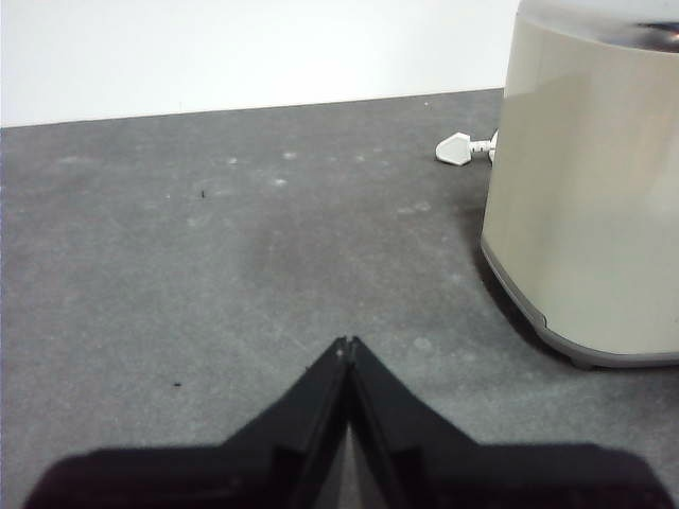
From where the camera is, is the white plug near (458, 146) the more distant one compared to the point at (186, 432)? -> yes
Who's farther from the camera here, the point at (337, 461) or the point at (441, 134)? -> the point at (441, 134)
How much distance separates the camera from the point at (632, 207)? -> 21.1 centimeters
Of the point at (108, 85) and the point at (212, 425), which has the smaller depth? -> the point at (212, 425)
